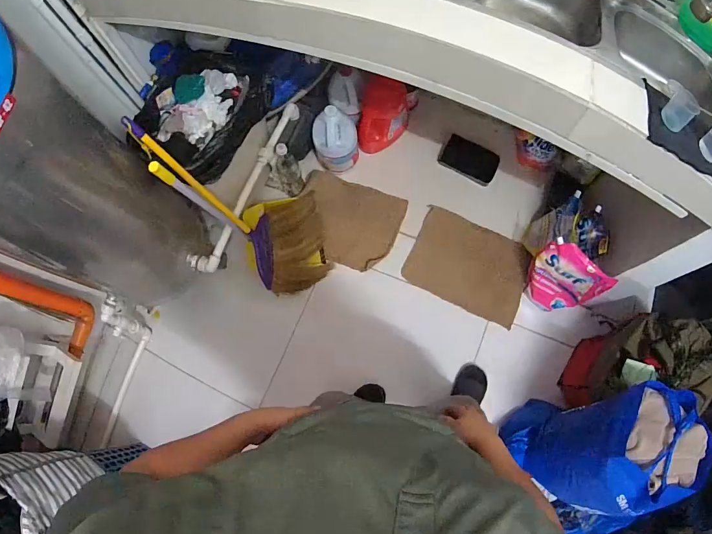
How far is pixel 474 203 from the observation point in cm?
134.9

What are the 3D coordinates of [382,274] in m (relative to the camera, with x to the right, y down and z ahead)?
(0.086, 0.025, 1.295)

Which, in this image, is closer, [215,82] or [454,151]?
[215,82]

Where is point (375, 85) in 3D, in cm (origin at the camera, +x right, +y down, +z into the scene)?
(7.5, -58.4, 119.6)

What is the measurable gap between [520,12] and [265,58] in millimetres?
717

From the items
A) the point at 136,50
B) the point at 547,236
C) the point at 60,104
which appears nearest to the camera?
the point at 60,104

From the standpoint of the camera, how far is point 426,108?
4.549 feet

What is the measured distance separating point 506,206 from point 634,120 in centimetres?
67.0

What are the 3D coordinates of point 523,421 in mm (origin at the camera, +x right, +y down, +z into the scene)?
(531, 483, 1105)

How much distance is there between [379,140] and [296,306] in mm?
637

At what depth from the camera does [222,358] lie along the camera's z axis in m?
1.259

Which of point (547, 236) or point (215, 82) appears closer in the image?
point (215, 82)

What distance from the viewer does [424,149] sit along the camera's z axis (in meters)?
1.415

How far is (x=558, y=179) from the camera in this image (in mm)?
1341

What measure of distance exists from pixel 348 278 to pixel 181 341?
616mm

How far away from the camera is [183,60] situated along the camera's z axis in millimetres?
1038

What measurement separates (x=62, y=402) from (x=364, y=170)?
51.47 inches

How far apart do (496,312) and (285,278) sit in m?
0.710

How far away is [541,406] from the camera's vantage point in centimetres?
111.7

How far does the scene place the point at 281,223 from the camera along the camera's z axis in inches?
51.54

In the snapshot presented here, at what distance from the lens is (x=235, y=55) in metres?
1.030

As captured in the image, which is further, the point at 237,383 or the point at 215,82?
the point at 237,383

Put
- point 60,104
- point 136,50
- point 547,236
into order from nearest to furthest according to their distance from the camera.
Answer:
point 60,104
point 136,50
point 547,236
